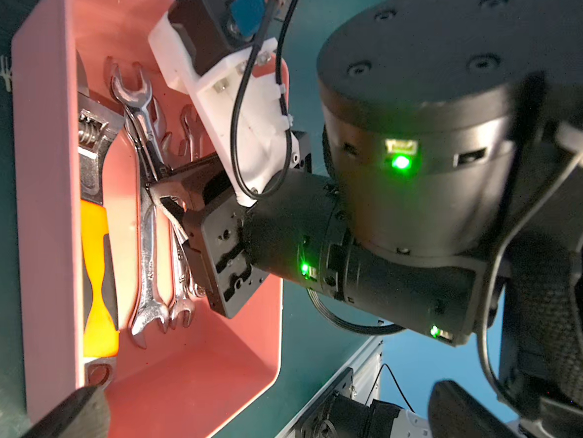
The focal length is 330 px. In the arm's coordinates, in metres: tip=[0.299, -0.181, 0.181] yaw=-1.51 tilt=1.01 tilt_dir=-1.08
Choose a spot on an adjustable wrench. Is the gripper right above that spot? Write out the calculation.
Adjustable wrench: at (93, 236)
Going straight down, the gripper lands at: (32, 262)
Error right in the picture ≈ 0.027 m
Error up in the picture ≈ 0.010 m
Picture right, in the arm's axes = (cos(yaw), sin(yaw)) = (cos(-1.51), sin(-1.51)) = (0.061, -0.998)
Picture up, in the arm's axes = (-sin(yaw), cos(yaw)) = (0.998, 0.061)
Move = error right * picture right + error up * picture up = 0.027 * (0.061, -0.998) + 0.010 * (0.998, 0.061) = (0.012, -0.026) m
Goal = tip + move = (0.299, -0.181) + (0.012, -0.026) = (0.311, -0.207) m
Length of the move = sqrt(0.012^2 + (-0.026)^2) = 0.029 m
Lined up (within 0.02 m)? 0.029 >= 0.02, so no
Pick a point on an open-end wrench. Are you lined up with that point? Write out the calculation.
Open-end wrench: at (140, 119)
Going straight down, the gripper lands at: (32, 262)
Error right in the picture ≈ 0.065 m
Error up in the picture ≈ 0.078 m
Picture right, in the arm's axes = (cos(yaw), sin(yaw)) = (cos(-1.51), sin(-1.51)) = (0.061, -0.998)
Picture up, in the arm's axes = (-sin(yaw), cos(yaw)) = (0.998, 0.061)
Move = error right * picture right + error up * picture up = 0.065 * (0.061, -0.998) + 0.078 * (0.998, 0.061) = (0.082, -0.060) m
Goal = tip + move = (0.299, -0.181) + (0.082, -0.060) = (0.381, -0.241) m
Length of the move = sqrt(0.082^2 + (-0.060)^2) = 0.102 m
Lined up (within 0.02 m)? 0.102 >= 0.02, so no
